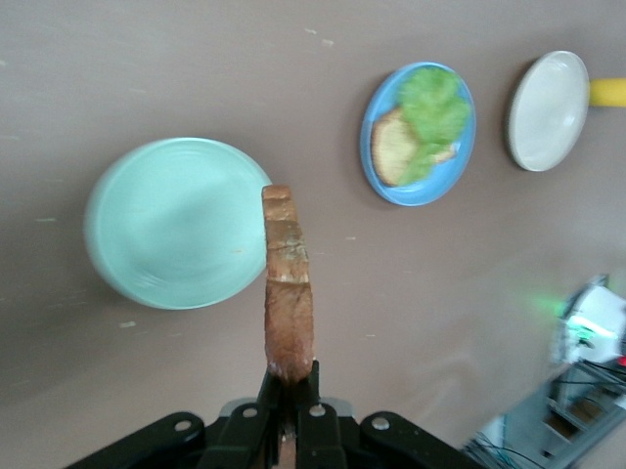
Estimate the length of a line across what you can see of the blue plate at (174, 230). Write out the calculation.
Physical span ≈ 19.6 cm
Edge pixels: (170, 309), (182, 138)
Span in the image = √((182 - 170)² + (309 - 138)²) = 171 px
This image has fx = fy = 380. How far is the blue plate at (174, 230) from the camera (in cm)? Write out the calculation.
Depth = focal length × physical span / span in the image = 380 × 19.6 / 171 = 43.6 cm
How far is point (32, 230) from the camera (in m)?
0.37
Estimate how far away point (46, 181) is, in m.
0.37
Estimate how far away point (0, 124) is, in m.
0.34
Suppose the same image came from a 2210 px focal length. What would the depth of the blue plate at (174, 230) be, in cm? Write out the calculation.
Depth = focal length × physical span / span in the image = 2210 × 19.6 / 171 = 253.3 cm
